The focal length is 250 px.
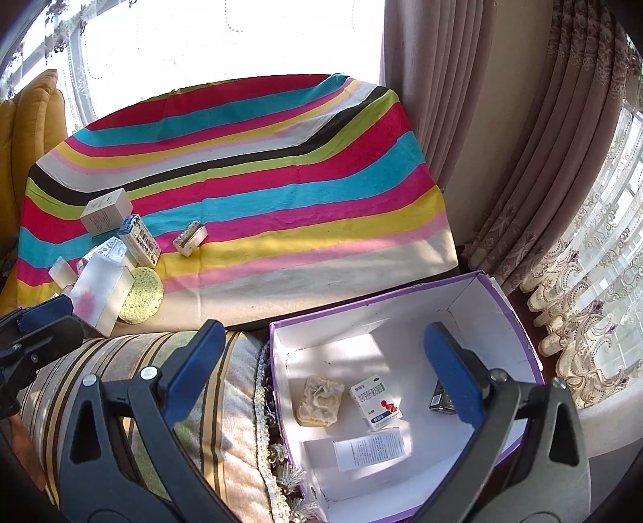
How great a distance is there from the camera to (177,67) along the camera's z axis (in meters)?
0.471

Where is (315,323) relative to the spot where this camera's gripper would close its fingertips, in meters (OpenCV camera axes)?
(-0.012, 0.046, 0.143)

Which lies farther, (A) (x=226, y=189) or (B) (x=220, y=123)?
(B) (x=220, y=123)

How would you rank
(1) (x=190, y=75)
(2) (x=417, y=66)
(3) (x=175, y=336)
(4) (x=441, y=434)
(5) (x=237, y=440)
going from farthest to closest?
(1) (x=190, y=75) > (2) (x=417, y=66) > (4) (x=441, y=434) > (3) (x=175, y=336) > (5) (x=237, y=440)

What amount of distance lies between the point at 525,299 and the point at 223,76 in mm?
1450

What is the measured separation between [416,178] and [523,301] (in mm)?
983

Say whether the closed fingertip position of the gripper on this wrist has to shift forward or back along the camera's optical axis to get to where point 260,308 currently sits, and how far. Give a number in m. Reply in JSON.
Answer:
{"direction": "forward", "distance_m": 0.132}

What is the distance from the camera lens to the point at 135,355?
157mm

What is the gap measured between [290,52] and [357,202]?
510 millimetres

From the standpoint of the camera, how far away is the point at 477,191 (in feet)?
2.595

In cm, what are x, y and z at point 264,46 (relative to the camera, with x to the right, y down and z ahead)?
(-16.7, -55.6, 48.9)

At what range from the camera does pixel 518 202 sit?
688 mm

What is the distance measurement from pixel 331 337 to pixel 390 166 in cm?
29.6

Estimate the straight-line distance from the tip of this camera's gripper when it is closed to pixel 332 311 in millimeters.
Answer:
136

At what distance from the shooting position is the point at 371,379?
0.277 meters

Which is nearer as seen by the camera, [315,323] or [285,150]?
[315,323]

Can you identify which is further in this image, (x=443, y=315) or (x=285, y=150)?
(x=285, y=150)

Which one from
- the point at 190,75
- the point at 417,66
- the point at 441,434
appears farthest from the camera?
the point at 190,75

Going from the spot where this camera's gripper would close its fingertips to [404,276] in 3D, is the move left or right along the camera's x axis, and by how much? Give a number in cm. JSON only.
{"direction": "right", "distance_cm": 10.0}

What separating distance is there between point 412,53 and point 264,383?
556 mm

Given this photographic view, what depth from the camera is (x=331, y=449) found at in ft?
0.779

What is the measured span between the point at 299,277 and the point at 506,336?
0.302 meters

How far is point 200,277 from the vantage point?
281 millimetres

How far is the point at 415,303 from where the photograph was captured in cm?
32.3

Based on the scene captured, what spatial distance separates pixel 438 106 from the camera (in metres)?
0.429

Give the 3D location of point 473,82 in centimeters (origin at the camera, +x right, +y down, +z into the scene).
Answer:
(37.4, -42.5, 43.5)

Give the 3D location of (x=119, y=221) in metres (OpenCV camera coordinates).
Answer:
(-0.358, -0.050, 0.317)
